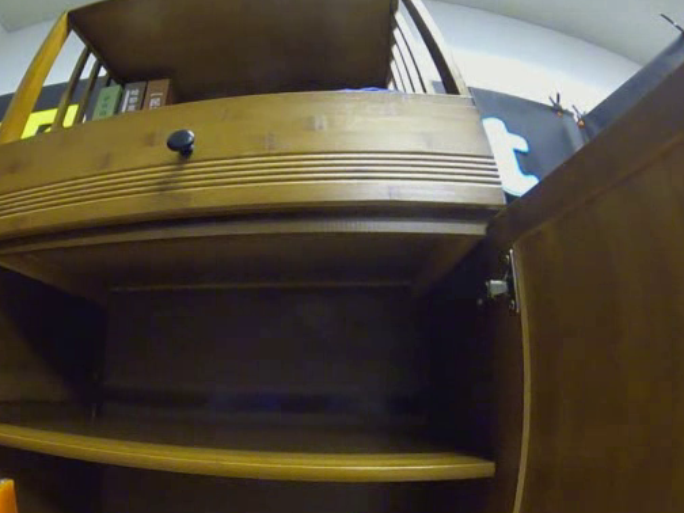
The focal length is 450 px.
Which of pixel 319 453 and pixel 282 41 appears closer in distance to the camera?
pixel 319 453

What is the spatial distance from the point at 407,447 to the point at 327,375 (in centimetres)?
23.8

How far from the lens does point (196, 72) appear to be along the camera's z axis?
31.23 inches

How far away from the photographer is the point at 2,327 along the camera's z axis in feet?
1.28

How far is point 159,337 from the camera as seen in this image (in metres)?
0.61

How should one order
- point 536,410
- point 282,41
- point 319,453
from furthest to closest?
point 282,41 → point 319,453 → point 536,410

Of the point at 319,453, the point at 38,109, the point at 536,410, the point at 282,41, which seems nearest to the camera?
the point at 536,410

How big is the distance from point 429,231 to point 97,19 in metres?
0.75

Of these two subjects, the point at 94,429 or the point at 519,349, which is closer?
the point at 519,349

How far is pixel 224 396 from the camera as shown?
1.908 feet

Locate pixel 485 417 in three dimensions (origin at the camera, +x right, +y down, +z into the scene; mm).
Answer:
(133, 150, 345)

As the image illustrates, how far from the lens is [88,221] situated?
35.5 cm

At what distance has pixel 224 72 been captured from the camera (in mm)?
803

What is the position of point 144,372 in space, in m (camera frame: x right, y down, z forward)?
(-0.297, 0.195, 0.586)

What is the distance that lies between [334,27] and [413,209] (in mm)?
566

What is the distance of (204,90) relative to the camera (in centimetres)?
84.1

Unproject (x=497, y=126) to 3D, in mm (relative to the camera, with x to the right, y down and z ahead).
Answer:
(435, -410, 1093)

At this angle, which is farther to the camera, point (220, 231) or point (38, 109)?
point (38, 109)

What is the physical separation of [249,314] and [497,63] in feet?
4.43

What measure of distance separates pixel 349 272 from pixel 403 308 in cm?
17.4

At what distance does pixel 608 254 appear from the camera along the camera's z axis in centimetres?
22.0

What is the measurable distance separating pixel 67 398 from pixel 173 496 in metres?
0.25

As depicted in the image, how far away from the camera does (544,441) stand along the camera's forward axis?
25.4cm
